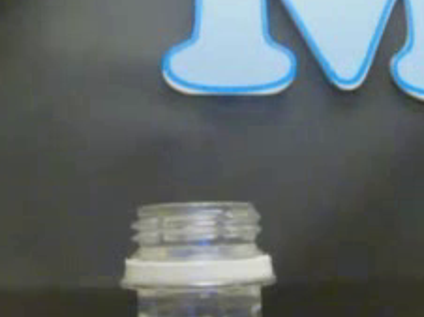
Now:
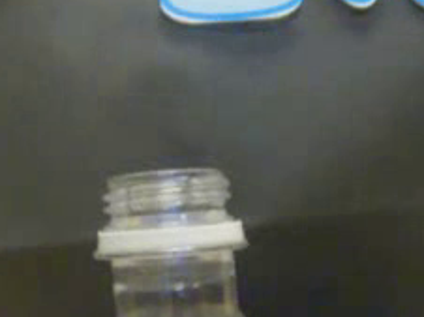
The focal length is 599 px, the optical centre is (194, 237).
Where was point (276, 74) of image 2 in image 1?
[263, 144]
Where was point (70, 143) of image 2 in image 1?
[69, 194]
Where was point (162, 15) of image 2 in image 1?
[163, 83]
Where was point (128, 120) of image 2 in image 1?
[122, 178]
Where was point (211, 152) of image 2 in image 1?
hidden
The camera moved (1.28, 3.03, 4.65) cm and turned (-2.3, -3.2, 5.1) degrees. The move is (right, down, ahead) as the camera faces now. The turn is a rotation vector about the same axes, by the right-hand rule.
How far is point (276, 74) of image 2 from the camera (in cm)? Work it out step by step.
In image 1: (263, 144)
Lens distortion: too large to triangulate
Estimated depth: about 46.1 cm
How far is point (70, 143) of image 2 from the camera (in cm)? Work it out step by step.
In image 1: (69, 194)
Lens distortion: too large to triangulate
Estimated depth: about 45.8 cm
